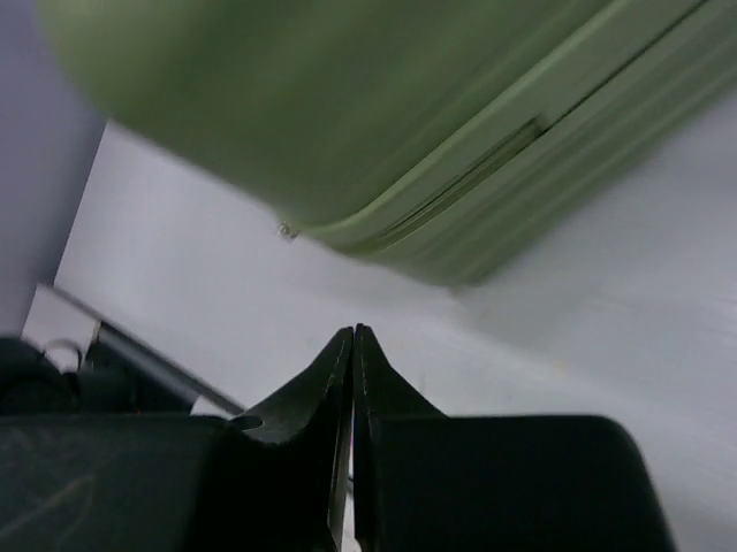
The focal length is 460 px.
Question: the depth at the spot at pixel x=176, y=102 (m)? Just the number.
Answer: 0.121

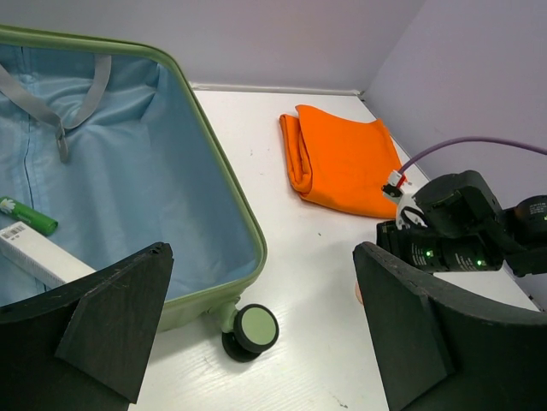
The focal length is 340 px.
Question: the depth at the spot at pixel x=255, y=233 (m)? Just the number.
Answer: 0.381

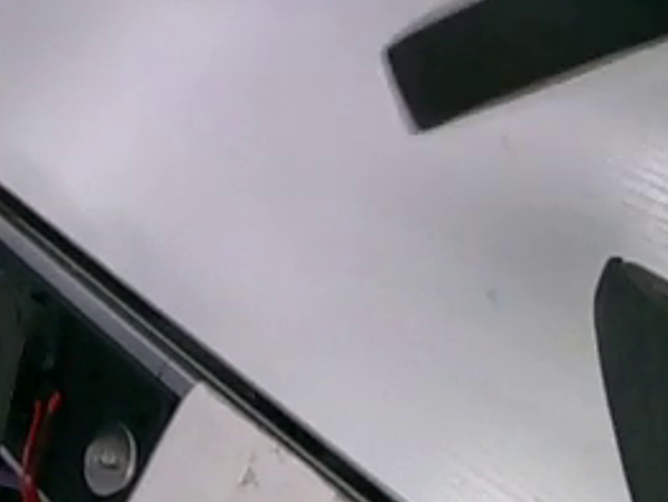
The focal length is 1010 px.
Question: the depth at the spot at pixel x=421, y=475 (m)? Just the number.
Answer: 0.345

